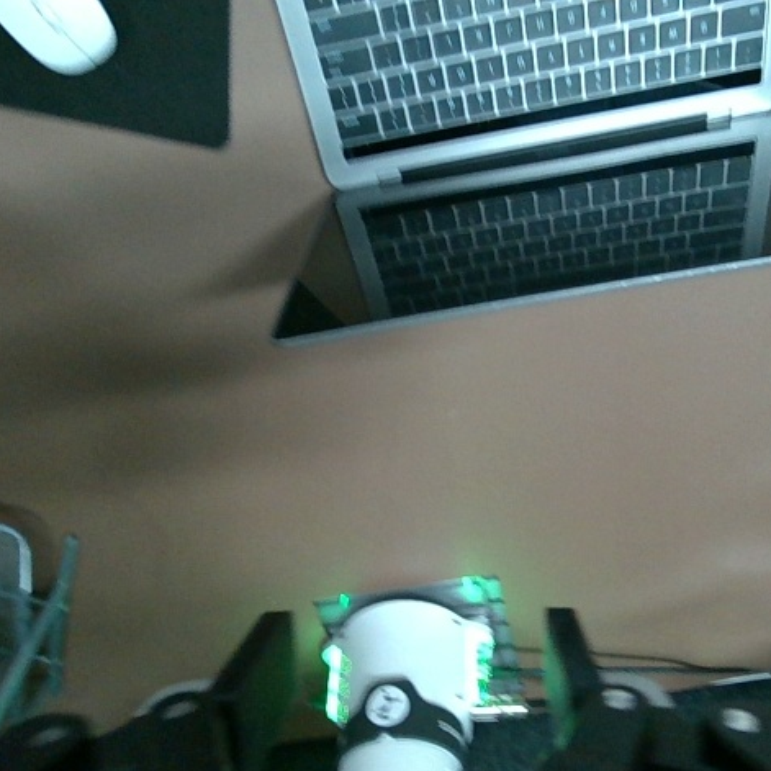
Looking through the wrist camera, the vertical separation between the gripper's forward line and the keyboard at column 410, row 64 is 9.7 in up.
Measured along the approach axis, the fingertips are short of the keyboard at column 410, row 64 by 9.7 in.
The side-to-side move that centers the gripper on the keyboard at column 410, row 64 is 0.8 in left.
